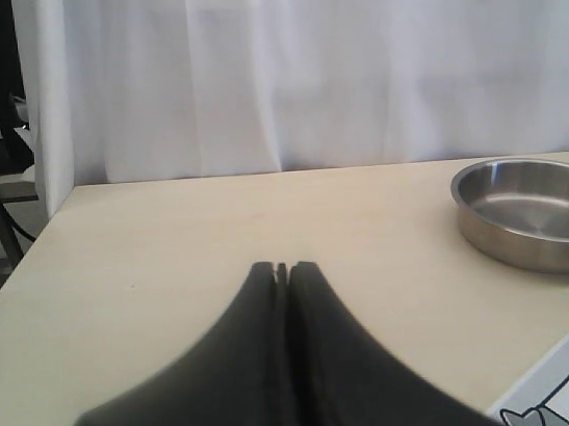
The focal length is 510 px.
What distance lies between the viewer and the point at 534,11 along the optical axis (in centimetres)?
62.8

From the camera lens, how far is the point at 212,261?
20.45 inches

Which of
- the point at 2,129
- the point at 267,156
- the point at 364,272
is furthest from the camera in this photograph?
the point at 2,129

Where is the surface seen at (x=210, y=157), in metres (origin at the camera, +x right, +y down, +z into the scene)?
(-0.099, -0.075, 0.685)

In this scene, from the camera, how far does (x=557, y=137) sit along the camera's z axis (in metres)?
0.715

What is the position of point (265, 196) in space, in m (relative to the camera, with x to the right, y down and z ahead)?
(-0.023, -0.020, 0.640)

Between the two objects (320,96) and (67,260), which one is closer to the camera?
(67,260)

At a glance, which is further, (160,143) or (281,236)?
(160,143)

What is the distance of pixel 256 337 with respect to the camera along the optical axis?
8.2cm

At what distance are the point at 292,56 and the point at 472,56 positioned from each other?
0.763 ft

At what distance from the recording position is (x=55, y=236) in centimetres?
58.7

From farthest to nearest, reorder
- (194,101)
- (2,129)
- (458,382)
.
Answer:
(2,129) > (194,101) > (458,382)

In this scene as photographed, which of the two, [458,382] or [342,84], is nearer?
[458,382]

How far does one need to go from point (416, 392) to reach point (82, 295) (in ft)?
1.536

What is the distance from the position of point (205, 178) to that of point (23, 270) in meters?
0.255

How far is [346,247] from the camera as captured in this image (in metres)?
0.527

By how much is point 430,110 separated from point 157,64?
1.175 feet

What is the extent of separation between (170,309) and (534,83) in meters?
0.547

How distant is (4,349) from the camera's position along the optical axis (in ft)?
1.404

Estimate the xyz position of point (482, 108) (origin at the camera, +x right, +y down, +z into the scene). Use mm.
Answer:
(267, -142, 686)

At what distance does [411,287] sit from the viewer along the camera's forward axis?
461 millimetres

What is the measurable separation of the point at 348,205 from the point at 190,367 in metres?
0.543

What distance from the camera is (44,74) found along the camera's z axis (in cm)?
59.1
